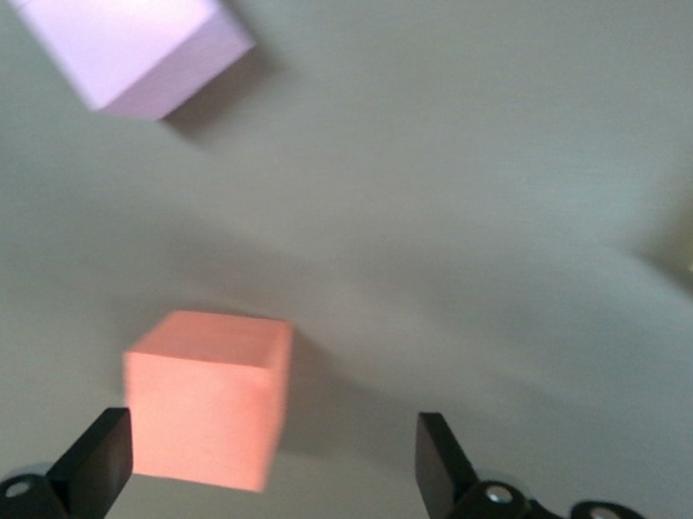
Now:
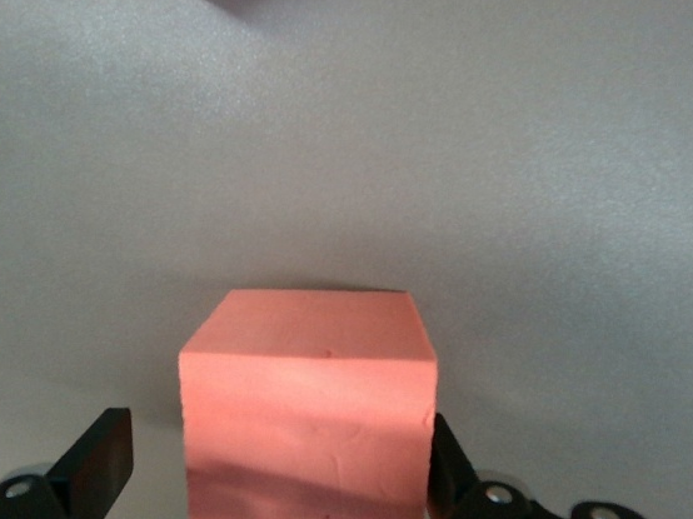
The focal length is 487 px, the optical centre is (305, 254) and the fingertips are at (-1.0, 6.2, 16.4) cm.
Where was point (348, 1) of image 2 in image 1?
[259, 136]
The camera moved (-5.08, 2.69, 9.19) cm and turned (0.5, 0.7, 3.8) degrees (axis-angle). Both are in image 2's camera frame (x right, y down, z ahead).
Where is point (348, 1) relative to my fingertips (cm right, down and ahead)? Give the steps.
Same point in image 1: (259, 136)
Lens distortion: small
Without the rotation = (259, 136) rotated by (-0.5, -0.7, -3.8) degrees = (246, 144)
Parallax in y = 144 - 1 = 143 px
Pixels from centre = 144 - 254 = -110 px
Depth = (focal length * move down - pixels from centre * move ahead) / parallax = (487 * 2.69 - (-110) * 9.19) / 143 = (1310.03 - (-1010.9)) / 143 = 2320.93 / 143 = 16.2 cm
Right of the camera = (x - centre x) * depth / focal length = (348 - 305) * 16.2 / 487 = 1.4 cm
Down from the camera = (y - centre y) * depth / focal length = (1 - 254) * 16.2 / 487 = -8.4 cm
From the fingertips = (right, down, depth) - fingertips = (1.4, -8.4, 16.2) - (-1.0, 6.2, 16.4) = (2.4, -14.6, -0.2) cm
Between the fingers? no
